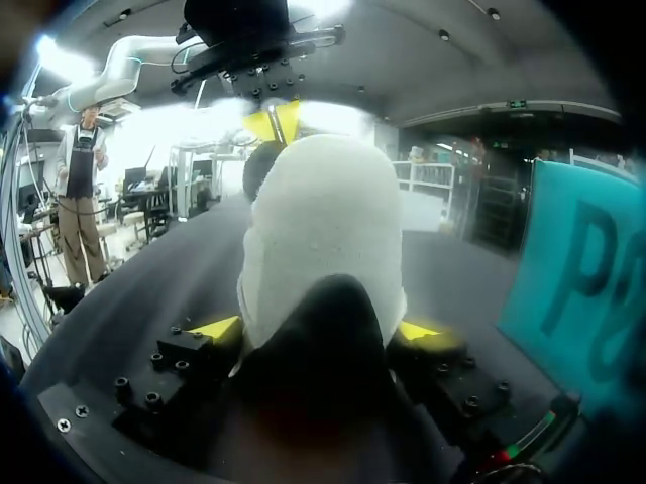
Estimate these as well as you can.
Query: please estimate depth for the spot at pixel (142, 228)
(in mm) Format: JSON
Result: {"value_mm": 2396}
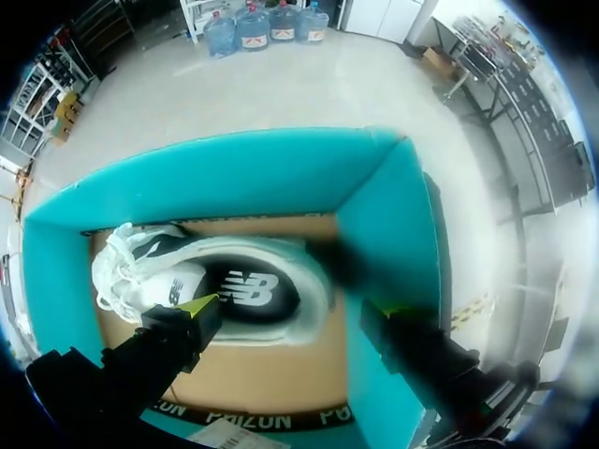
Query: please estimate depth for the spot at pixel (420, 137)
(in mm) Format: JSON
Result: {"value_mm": 261}
